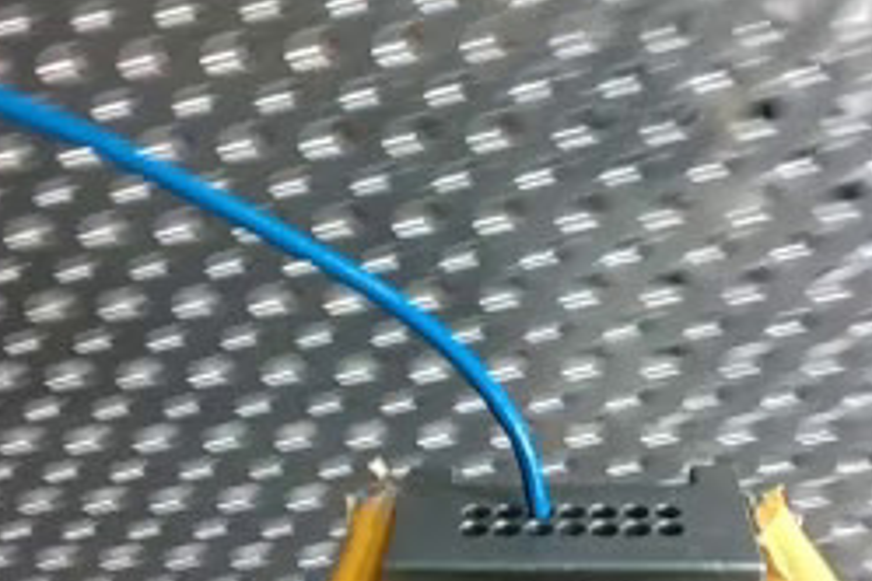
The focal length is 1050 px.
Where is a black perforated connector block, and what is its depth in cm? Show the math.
Position in the image: (618, 575)
Endpoints: (386, 556), (758, 556)
Span in pixels = 758 - 386 = 372 px
Real span ≈ 4.0 cm
Depth = focal length × real span / span in pixels = 1050 × 4.0 / 372 = 11.3 cm
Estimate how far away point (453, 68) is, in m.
0.24
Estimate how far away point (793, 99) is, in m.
0.23
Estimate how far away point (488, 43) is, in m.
0.24
